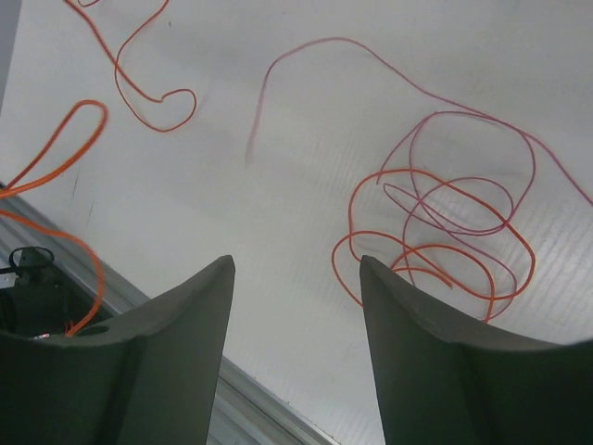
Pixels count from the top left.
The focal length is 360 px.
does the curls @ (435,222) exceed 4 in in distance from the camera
yes

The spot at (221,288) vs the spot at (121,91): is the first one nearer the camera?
yes

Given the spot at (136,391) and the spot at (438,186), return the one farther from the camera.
The spot at (438,186) is the farther one.

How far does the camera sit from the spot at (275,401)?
About 12.5 in.

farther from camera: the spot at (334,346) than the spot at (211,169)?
no

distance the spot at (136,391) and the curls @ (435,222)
Just about 9.0 in.

